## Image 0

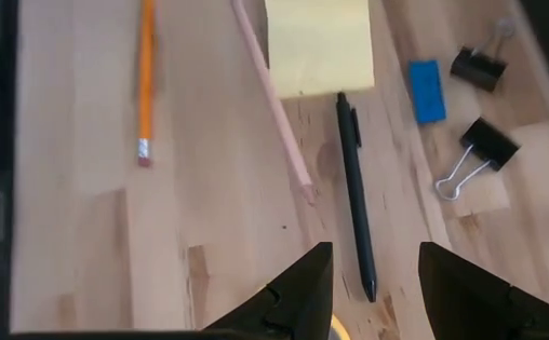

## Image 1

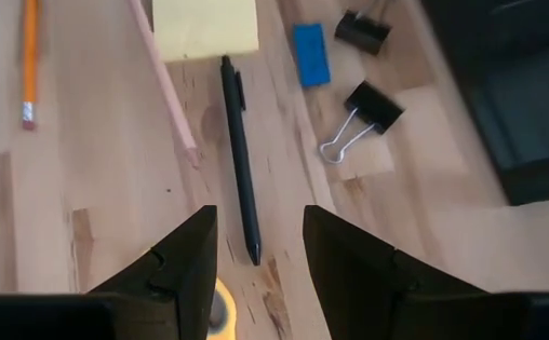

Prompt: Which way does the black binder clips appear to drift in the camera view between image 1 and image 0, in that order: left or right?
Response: Right.

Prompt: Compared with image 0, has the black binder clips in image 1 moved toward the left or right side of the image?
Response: Left.

